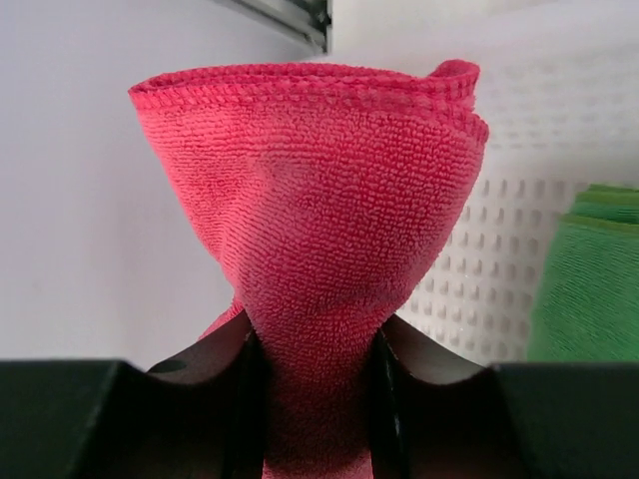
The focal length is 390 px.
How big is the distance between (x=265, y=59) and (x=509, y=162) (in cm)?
20.8

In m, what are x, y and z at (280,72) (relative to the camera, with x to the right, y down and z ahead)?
(-0.009, -0.034, 0.078)

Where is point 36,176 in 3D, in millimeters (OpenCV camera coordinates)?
(-150, -35, 203)

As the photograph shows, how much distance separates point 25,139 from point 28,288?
0.08 m

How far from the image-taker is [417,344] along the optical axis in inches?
3.51

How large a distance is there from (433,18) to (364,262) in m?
0.21

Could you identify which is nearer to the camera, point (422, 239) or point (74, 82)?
point (422, 239)

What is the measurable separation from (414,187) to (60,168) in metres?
0.21

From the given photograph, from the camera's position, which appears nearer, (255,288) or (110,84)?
(255,288)

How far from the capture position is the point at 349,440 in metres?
0.10

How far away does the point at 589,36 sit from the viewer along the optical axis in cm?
17.4

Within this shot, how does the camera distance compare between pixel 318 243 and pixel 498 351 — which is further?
pixel 498 351

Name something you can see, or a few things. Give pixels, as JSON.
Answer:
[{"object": "white mesh basket", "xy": [479, 269]}]

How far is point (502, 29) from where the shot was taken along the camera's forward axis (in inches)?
7.53

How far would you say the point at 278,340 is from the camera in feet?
0.29

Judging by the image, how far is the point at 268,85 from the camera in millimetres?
74

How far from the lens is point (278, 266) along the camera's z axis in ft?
0.27

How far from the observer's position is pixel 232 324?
10.2 centimetres
